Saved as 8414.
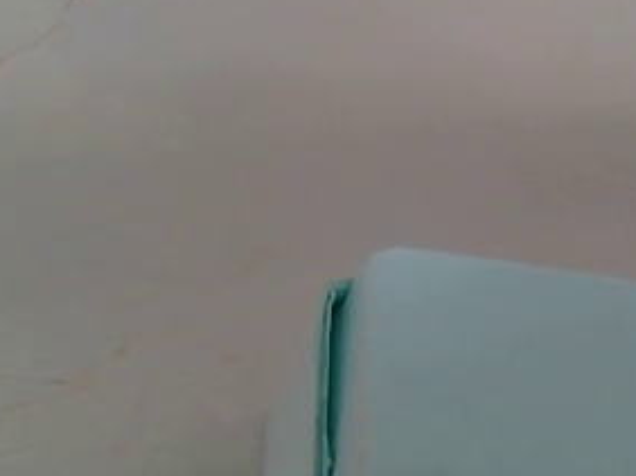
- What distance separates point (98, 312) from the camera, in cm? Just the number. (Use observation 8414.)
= 20.0
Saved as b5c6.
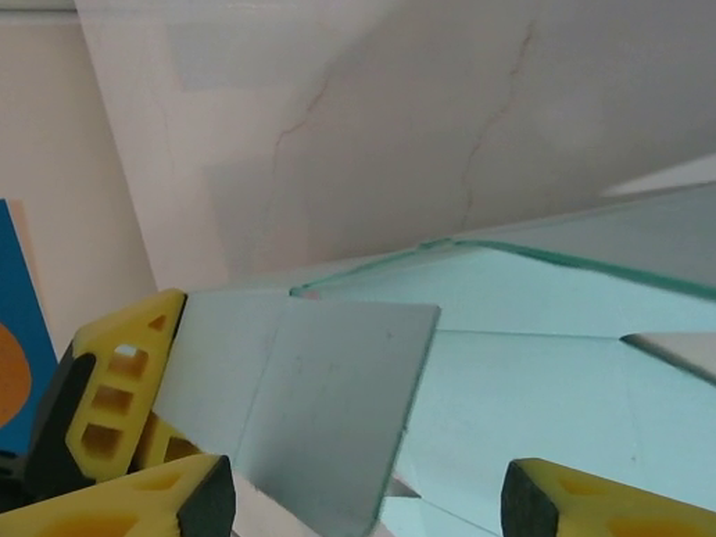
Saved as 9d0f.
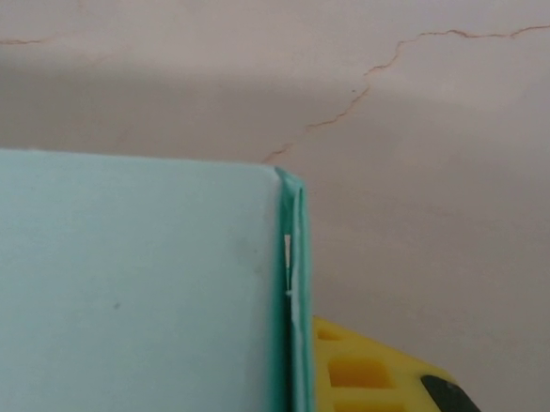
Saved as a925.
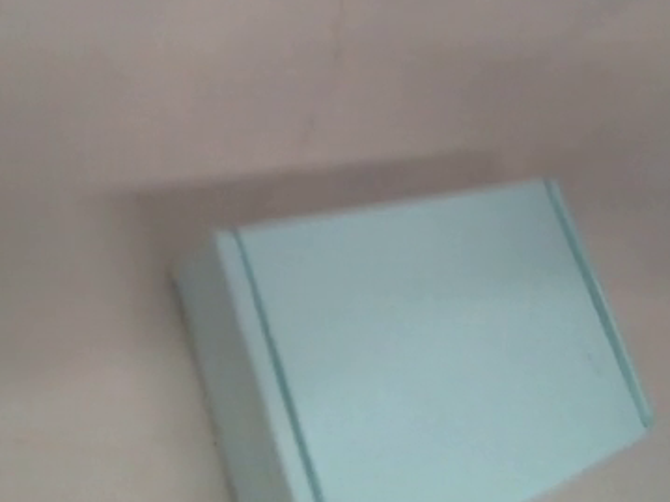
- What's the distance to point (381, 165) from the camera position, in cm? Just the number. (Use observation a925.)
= 30.6
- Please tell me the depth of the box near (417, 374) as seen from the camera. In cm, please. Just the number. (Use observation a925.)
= 22.9
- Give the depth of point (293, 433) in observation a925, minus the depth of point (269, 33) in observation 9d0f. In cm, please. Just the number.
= 4.1
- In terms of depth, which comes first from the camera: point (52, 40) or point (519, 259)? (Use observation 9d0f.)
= point (519, 259)
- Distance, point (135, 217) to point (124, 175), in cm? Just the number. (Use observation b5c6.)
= 5.7
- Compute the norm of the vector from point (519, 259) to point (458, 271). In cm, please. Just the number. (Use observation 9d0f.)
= 2.4
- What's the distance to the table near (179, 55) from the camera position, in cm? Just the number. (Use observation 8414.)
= 21.9
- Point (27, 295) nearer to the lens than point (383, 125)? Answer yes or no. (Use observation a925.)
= Yes.
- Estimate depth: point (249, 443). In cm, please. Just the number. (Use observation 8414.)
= 19.4
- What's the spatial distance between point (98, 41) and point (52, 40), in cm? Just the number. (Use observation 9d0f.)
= 2.2
